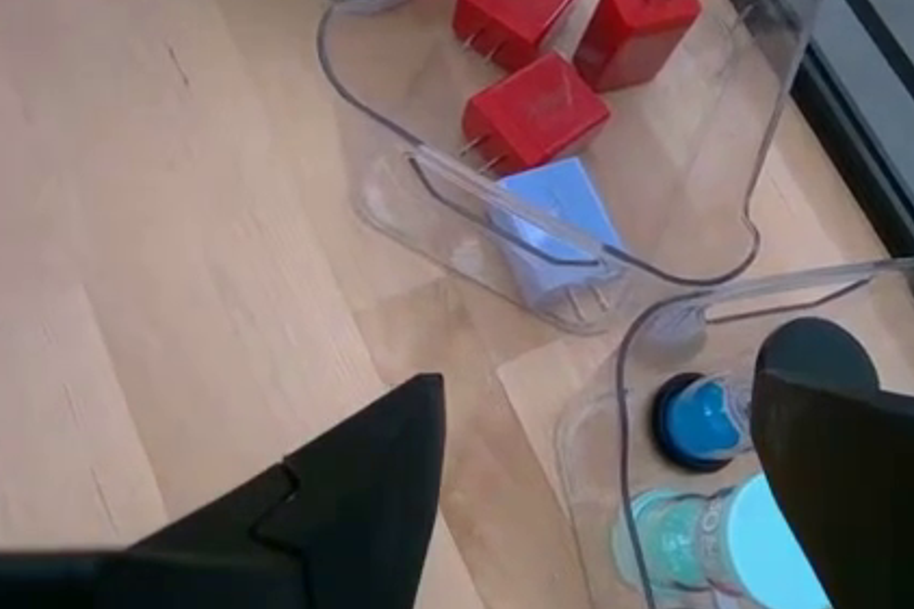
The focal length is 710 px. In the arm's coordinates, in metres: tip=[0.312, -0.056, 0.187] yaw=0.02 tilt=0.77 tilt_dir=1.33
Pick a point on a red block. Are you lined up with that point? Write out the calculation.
Red block: pixel (646, 14)
Going straight down, the gripper lands at: (448, 505)
Gap right in the picture ≈ 0.076 m
Gap up in the picture ≈ 0.222 m
Picture right, in the arm's axes = (cos(yaw), sin(yaw)) = (cos(0.02), sin(0.02)) = (1.000, 0.020)
Picture up, in the arm's axes = (-sin(yaw), cos(yaw)) = (-0.020, 1.000)
Move = gap right × picture right + gap up × picture up = 0.076 × (1.000, 0.020) + 0.222 × (-0.020, 1.000) = (0.072, 0.224) m
Goal = tip + move = (0.312, -0.056) + (0.072, 0.224) = (0.384, 0.168) m
Length of the move = √(0.072² + 0.224²) = 0.235 m
Lined up (within 0.02 m)? 0.235 ≥ 0.02, so no
